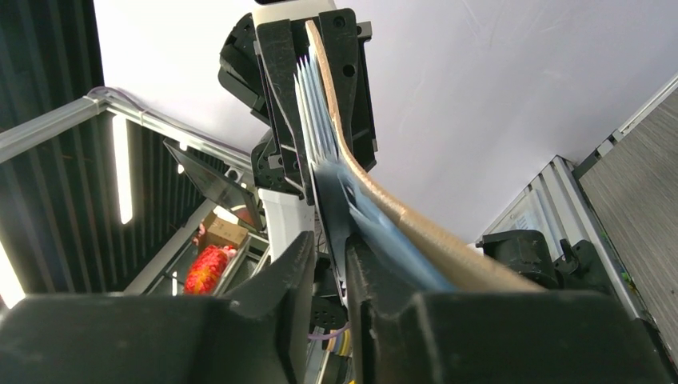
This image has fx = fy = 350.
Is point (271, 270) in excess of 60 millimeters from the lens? yes
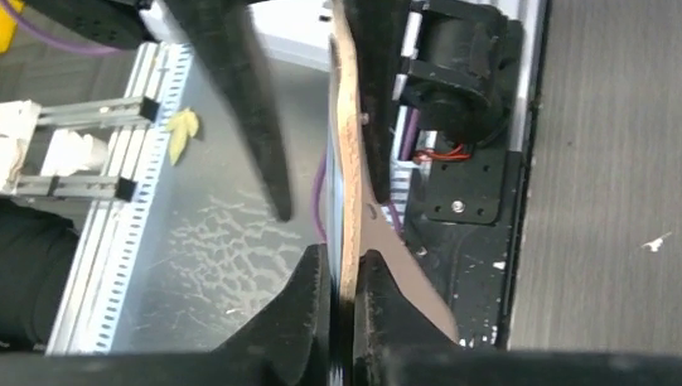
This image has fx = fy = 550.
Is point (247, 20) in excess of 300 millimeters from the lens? no
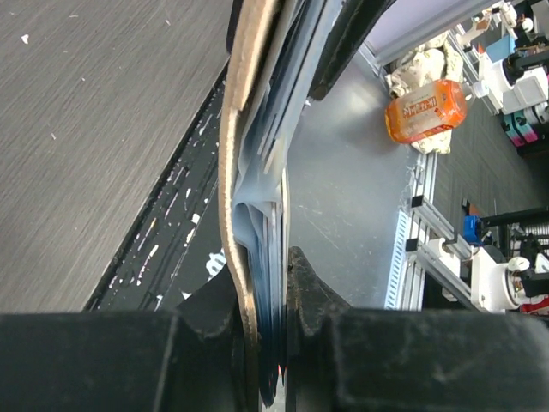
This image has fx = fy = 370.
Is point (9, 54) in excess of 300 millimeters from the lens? yes
